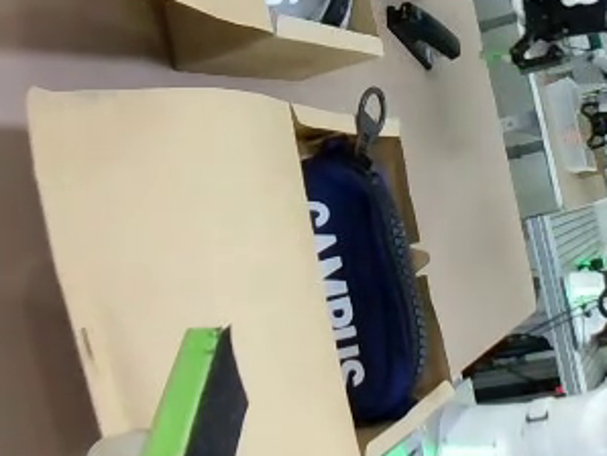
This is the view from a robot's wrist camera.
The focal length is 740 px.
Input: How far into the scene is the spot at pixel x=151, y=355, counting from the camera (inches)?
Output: 13.1 inches from the camera.
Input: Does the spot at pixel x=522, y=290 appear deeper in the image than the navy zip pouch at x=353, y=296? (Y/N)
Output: Y.
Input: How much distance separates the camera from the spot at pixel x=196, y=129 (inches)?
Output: 15.3 inches from the camera.
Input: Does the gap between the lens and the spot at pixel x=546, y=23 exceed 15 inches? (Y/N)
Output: Y.
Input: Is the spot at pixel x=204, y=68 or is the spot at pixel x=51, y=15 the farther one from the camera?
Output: The spot at pixel x=204, y=68, by depth.
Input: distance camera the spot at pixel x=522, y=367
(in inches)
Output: It's 100.5 inches away.
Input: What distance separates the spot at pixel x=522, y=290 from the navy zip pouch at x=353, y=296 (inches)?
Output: Close to 26.4 inches.
